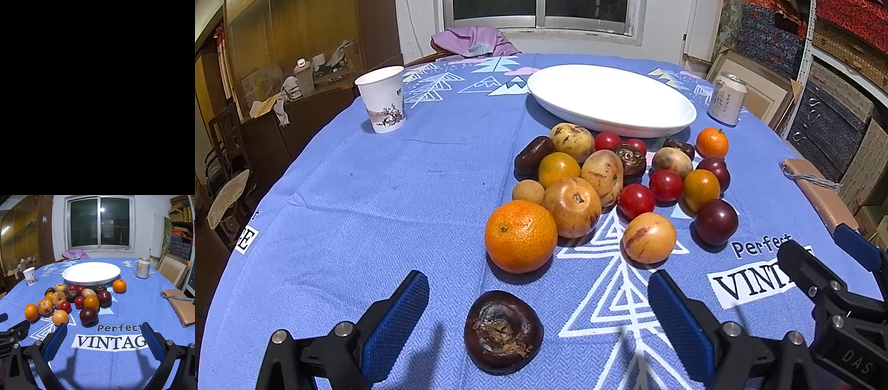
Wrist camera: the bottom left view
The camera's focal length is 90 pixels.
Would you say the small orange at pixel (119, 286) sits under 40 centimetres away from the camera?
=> Yes
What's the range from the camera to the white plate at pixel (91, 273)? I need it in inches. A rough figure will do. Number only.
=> 17
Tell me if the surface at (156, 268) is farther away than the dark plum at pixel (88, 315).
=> Yes
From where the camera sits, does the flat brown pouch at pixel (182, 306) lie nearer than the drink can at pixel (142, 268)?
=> Yes
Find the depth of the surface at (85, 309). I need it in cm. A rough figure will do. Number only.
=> 19
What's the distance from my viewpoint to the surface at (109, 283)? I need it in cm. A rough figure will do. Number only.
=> 36
